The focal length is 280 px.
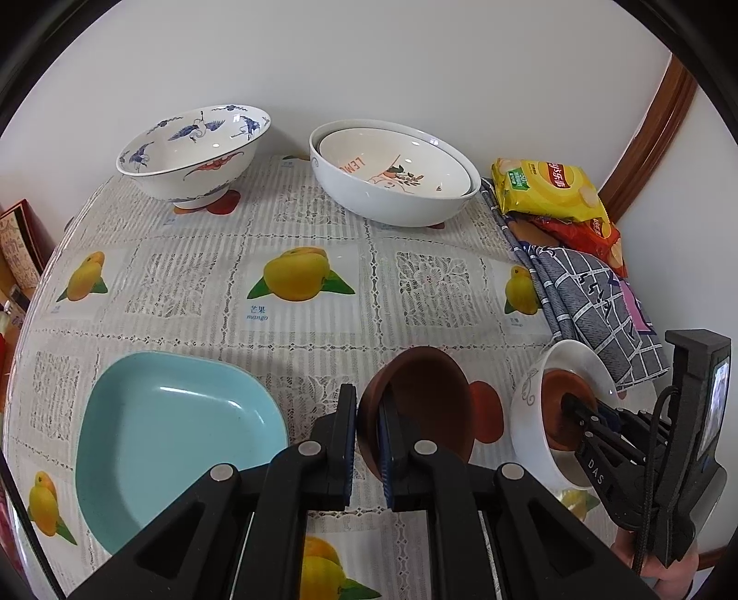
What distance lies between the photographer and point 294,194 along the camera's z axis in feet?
0.986

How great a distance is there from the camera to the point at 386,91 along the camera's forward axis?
292 millimetres

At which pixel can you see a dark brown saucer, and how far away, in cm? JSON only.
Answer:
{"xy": [428, 396], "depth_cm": 12.7}

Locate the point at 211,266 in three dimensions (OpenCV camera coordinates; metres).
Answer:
(-0.138, -0.050, 0.228)

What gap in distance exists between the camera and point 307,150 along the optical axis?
1.167 ft

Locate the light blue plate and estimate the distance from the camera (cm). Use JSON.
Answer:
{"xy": [175, 434], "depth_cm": 14.7}

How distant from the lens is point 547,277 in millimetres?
274

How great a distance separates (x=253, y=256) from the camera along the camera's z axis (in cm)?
24.1

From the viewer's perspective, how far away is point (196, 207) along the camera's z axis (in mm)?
262

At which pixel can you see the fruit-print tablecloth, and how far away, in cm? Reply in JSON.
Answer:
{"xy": [295, 240], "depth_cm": 26.2}

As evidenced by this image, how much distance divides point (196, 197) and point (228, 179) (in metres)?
0.037

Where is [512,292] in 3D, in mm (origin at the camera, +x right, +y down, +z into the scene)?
(166, -32, 287)

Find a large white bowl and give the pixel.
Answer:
[392,184]

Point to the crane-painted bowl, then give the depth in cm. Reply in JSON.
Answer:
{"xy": [193, 153], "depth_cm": 27.5}

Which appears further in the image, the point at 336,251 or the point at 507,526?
the point at 336,251

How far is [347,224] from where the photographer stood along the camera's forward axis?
0.289 m

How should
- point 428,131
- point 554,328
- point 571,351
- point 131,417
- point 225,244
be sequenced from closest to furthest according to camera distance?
point 131,417, point 571,351, point 225,244, point 554,328, point 428,131

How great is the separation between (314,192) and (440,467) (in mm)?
321

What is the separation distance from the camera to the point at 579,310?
0.772 ft

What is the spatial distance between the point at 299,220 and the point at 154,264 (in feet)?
0.517

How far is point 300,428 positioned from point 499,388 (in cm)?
16.9

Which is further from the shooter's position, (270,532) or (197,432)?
(197,432)
